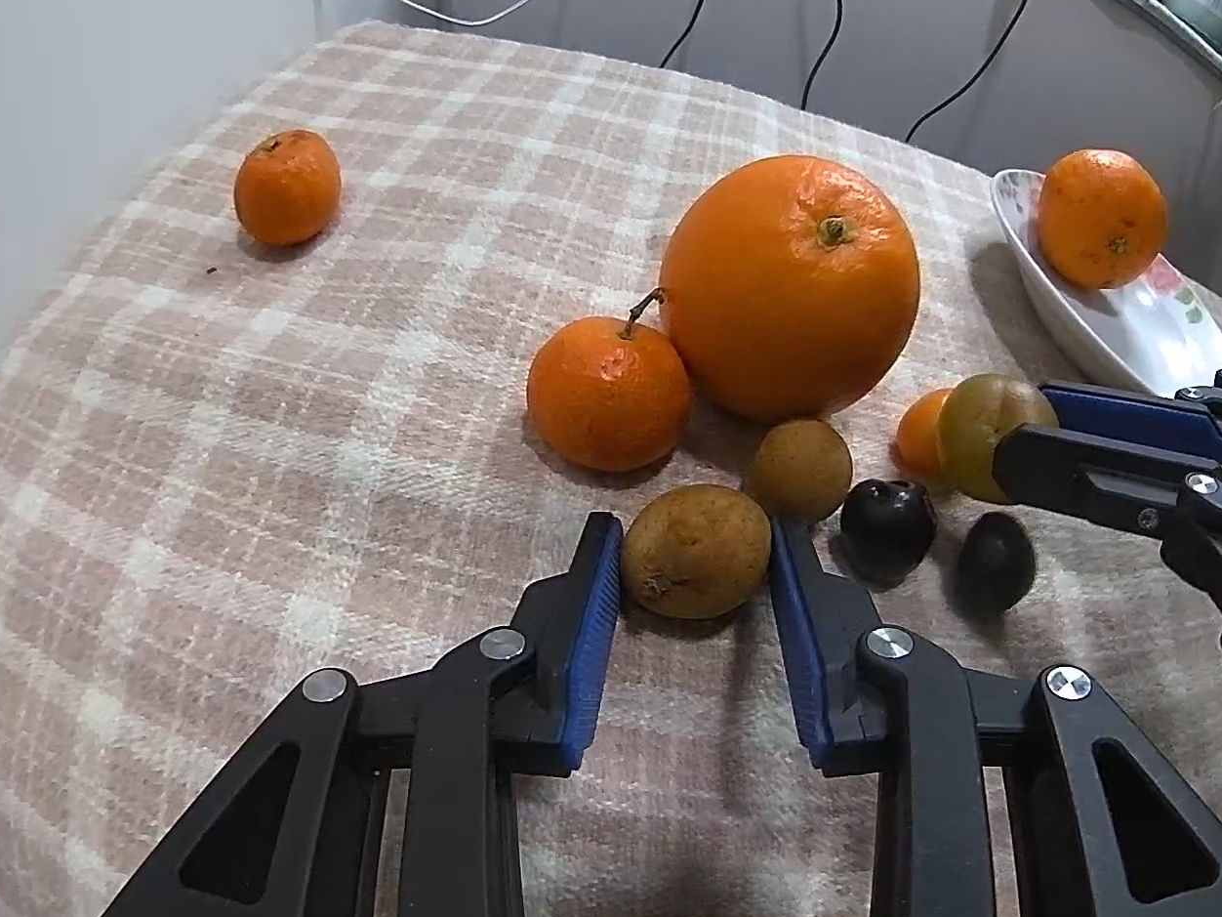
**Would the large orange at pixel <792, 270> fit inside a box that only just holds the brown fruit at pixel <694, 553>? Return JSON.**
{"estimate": "no"}

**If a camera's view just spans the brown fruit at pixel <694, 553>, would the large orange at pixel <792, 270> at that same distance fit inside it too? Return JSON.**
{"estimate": "no"}

